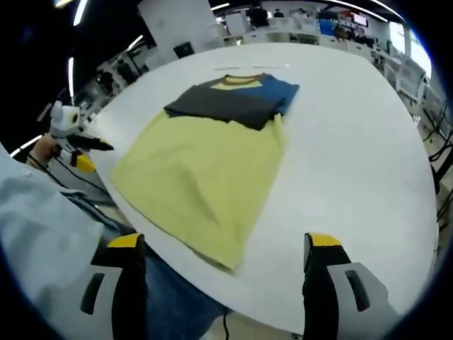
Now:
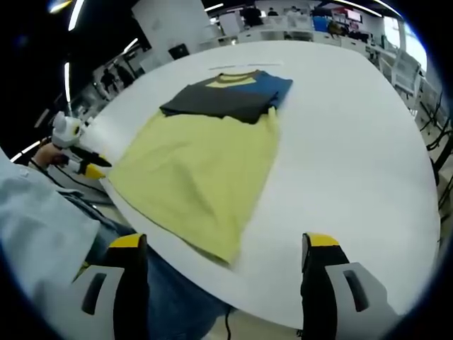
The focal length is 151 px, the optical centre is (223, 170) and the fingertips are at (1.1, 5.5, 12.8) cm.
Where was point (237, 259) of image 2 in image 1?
[240, 266]
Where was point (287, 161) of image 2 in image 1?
[292, 168]
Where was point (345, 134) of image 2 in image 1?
[349, 143]
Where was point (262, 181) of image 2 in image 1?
[266, 189]
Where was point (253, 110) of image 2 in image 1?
[258, 115]
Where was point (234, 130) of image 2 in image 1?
[239, 135]
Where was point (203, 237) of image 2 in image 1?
[206, 242]
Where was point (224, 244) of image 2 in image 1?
[226, 250]
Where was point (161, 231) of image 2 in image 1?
[163, 234]
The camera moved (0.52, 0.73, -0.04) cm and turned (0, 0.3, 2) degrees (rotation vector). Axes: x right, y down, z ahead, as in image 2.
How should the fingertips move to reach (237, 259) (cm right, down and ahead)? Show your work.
Match in image 1: (240, 266)
Lens distortion: too large to triangulate
Depth ~ 13.3 cm
Right of the camera ~ 1.4 cm
Down from the camera ~ 9.1 cm
Offset = (right, down, depth) - fingertips = (1.4, 9.1, 13.3) - (1.1, 5.5, 12.8) = (0.3, 3.6, 0.5) cm
Between the fingers? no
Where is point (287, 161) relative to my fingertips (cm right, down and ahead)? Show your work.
Match in image 1: (292, 168)
Lens distortion: small
With the camera's turn undone = (292, 168) rotated by (0, -0.3, -2) degrees = (291, 166)
Shift in y = 166 - 161 = 5 px, too small to triangulate
Depth ~ 18.0 cm
Right of the camera ~ 8.2 cm
Down from the camera ~ -1.1 cm
Offset = (right, down, depth) - fingertips = (8.2, -1.1, 18.0) - (1.1, 5.5, 12.8) = (7.1, -6.6, 5.2) cm
Between the fingers? no
